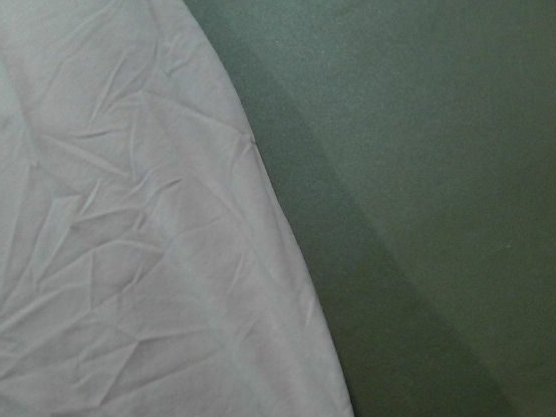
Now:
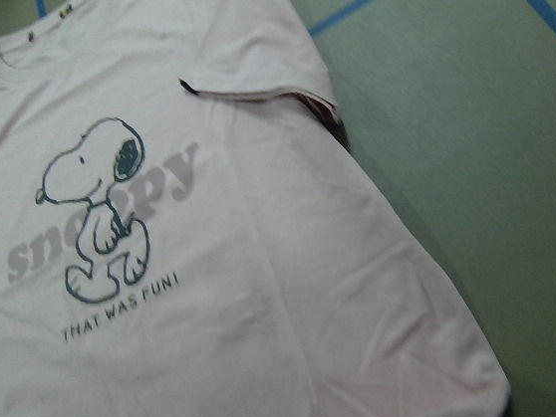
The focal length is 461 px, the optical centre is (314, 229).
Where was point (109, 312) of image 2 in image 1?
out of view
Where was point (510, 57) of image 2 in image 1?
out of view
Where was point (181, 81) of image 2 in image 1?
out of view
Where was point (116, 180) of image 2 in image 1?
out of view
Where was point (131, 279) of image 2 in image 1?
out of view
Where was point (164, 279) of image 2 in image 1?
out of view
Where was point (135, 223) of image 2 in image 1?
out of view
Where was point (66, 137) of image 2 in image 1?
out of view
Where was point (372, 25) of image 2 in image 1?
out of view
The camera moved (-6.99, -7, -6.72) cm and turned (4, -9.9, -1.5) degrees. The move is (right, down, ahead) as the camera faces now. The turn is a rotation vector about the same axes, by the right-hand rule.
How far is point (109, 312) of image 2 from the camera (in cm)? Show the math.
Match in image 1: out of view, so can't triangulate
Depth by eye: about 35.2 cm
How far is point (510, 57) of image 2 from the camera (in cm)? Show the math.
Match in image 1: out of view, so can't triangulate
Depth by eye: about 32.4 cm
